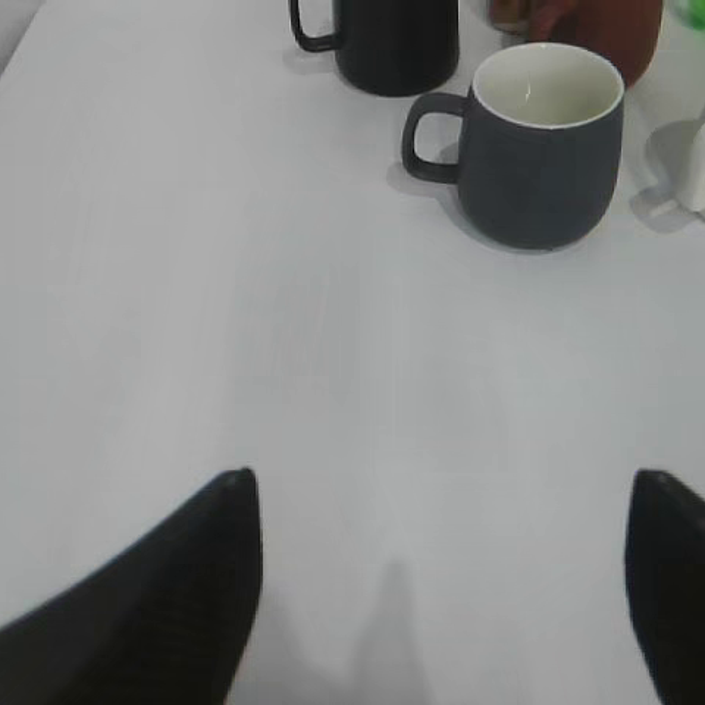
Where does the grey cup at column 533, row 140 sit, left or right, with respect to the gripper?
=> right
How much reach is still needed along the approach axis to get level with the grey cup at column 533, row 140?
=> 255 mm
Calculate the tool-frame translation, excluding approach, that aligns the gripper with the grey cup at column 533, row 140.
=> right by 49 mm, up by 32 mm
